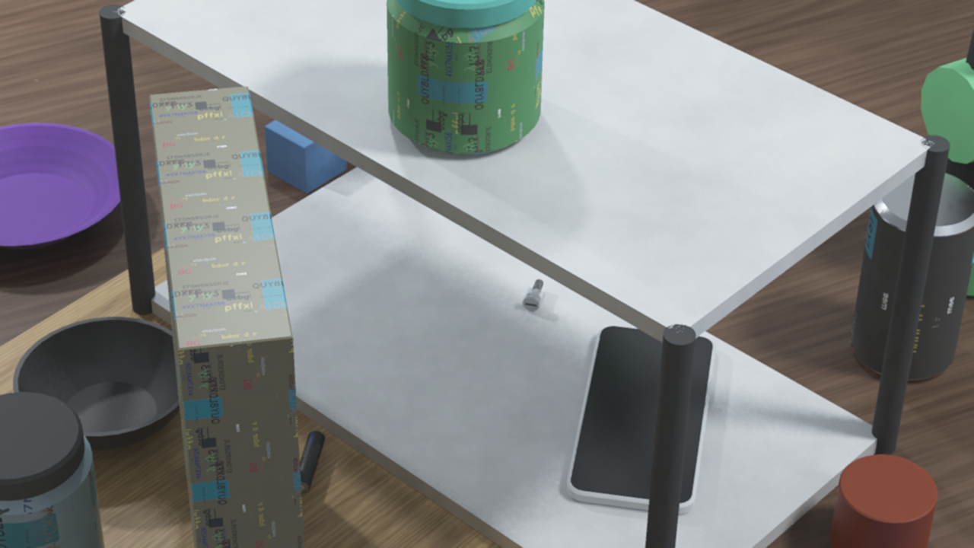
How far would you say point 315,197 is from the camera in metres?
1.492

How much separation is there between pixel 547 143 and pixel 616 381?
214 millimetres

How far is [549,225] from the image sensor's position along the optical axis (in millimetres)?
1120

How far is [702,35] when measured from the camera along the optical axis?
49.78 inches

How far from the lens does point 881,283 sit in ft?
4.365

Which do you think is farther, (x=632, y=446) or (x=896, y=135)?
(x=632, y=446)

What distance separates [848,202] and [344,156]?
0.888ft

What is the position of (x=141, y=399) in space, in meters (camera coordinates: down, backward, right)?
(0.077, -1.339, -0.212)

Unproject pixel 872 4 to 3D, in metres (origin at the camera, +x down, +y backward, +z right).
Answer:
(-0.213, -1.722, 0.304)

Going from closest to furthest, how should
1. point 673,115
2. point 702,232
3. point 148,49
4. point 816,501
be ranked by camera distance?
1. point 702,232
2. point 673,115
3. point 816,501
4. point 148,49

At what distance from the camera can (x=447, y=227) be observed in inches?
57.81

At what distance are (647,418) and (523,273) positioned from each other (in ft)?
0.543

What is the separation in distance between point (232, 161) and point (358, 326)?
1.036ft

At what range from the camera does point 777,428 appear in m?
1.317

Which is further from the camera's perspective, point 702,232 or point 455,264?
point 455,264

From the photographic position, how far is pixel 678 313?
1066 mm

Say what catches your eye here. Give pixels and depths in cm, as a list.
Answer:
- cylinder (883, 504): 121.7 cm
- bolt (533, 297): 139.4 cm

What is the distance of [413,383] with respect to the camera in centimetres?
134.4
